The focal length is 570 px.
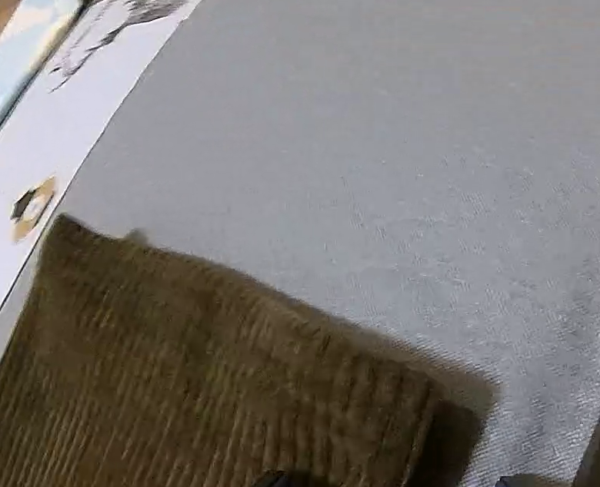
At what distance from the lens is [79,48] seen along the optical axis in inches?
24.97

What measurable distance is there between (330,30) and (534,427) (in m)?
0.263

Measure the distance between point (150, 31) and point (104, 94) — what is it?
3.11 inches

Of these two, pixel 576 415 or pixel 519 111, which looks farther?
pixel 519 111

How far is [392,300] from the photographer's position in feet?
0.674

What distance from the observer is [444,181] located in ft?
0.732

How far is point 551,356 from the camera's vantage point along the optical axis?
161 millimetres

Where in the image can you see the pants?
(215, 373)

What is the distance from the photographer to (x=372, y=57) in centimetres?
29.5

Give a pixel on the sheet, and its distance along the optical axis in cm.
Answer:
(438, 104), 24.9 cm

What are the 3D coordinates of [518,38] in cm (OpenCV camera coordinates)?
(9.6, -10.1, 24.6)

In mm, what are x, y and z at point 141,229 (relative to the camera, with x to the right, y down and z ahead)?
(-91, -11, 325)

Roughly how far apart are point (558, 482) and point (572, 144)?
0.127m

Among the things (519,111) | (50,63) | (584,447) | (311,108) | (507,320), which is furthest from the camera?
(50,63)

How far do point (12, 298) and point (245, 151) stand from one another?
0.698 ft

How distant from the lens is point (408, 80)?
0.268m

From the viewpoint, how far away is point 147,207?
336mm

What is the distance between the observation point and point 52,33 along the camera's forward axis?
0.731 meters

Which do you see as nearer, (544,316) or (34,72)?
(544,316)
